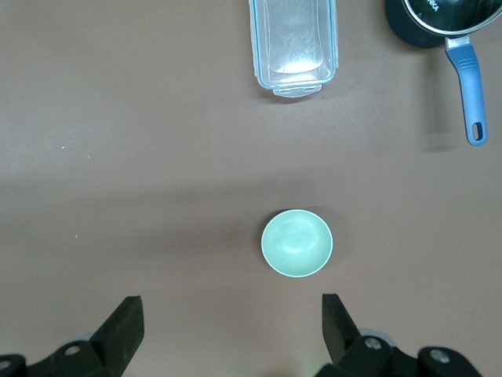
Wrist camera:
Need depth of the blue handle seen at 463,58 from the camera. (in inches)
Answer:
18.6in
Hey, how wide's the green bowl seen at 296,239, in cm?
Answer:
13.4cm
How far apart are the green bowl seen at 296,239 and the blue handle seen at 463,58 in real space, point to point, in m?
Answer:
0.416m
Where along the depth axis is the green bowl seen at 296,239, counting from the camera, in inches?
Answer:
24.3in
